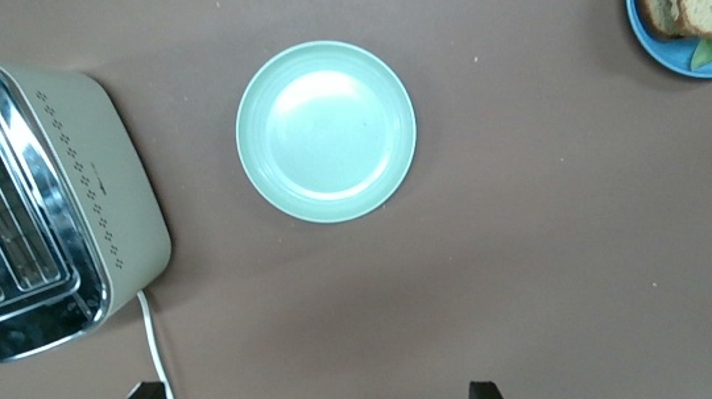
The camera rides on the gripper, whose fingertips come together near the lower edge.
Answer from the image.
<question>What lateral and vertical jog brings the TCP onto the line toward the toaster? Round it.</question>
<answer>0.24 m to the left and 0.01 m up, roughly.</answer>
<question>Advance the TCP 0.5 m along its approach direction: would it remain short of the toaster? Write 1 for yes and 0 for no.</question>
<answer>0</answer>
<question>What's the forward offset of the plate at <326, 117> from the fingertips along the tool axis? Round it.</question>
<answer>Roughly 0.42 m ahead of the tips.</answer>
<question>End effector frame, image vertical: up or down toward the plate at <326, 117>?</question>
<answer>In the picture, up.</answer>
